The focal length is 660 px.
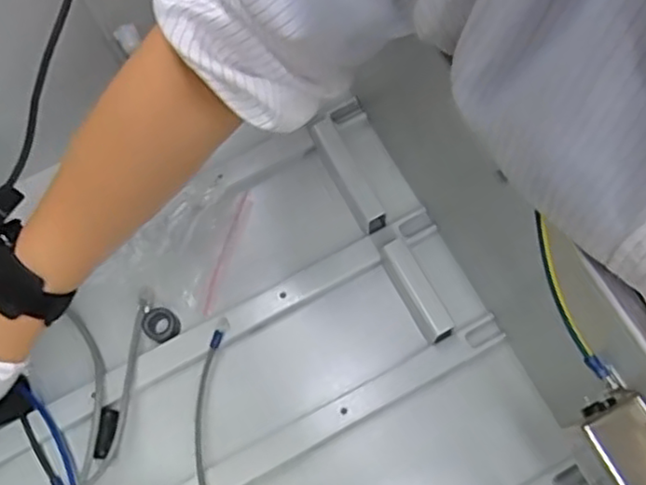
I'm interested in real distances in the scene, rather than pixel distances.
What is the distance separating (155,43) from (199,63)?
67mm

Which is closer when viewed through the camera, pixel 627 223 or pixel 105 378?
pixel 627 223

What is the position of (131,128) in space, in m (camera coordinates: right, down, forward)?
(-0.118, -0.071, 0.417)

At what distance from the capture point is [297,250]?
0.591m

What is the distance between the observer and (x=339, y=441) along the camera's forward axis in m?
0.534

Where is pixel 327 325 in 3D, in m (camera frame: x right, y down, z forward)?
(0.004, 0.073, 0.575)

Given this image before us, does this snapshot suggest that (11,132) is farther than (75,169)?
Yes

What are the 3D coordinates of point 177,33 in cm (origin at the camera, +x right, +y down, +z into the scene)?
(-7.8, -11.2, 35.9)

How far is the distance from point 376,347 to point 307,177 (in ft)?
0.565

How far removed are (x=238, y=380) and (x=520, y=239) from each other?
0.891 feet

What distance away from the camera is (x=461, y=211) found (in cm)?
58.3

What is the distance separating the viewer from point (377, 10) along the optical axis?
1.084 ft

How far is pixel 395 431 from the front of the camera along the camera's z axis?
0.536 m

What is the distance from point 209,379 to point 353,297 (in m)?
0.142

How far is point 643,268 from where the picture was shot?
11.40 inches

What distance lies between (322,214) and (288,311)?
0.306 ft

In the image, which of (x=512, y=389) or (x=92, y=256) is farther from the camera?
(x=512, y=389)

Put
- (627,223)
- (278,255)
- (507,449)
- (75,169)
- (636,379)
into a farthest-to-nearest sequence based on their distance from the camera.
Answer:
(278,255)
(507,449)
(75,169)
(636,379)
(627,223)

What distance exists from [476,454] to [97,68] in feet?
1.512

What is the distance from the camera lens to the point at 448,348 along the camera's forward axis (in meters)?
0.551

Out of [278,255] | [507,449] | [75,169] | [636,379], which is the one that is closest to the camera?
[636,379]

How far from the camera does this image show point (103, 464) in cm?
52.4

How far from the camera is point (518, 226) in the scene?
573 millimetres
